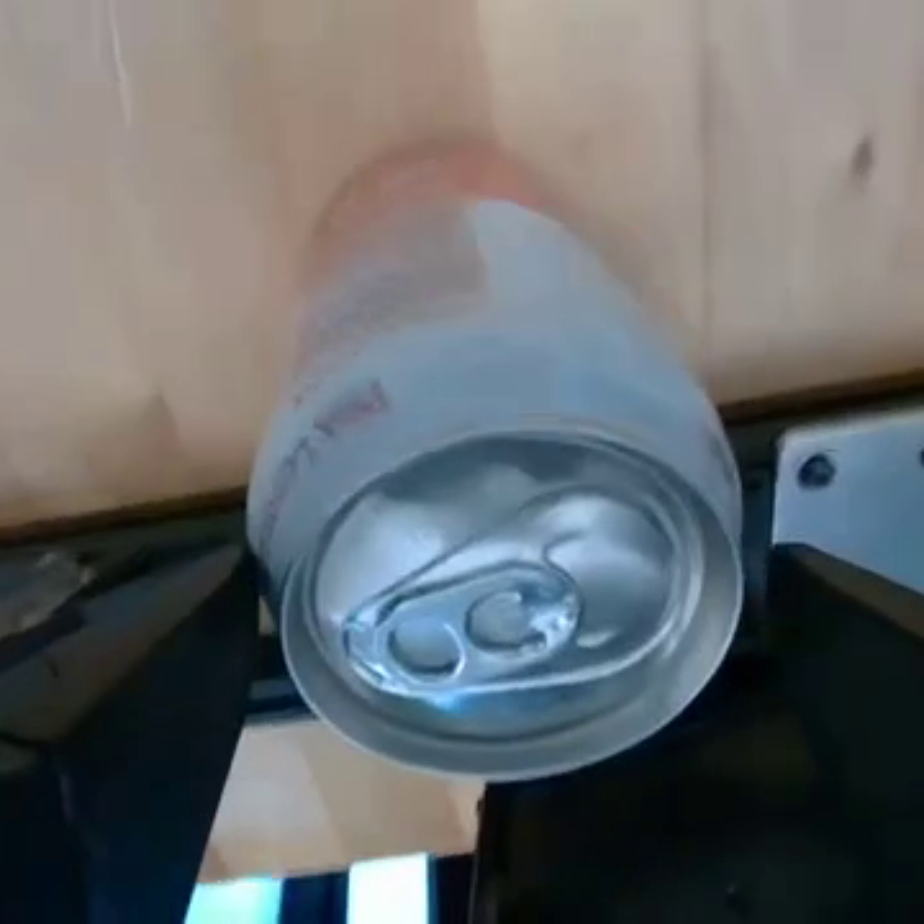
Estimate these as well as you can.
TCP aim correction toward the can @ (496,483)	Left: 0.004 m, up: 0.020 m
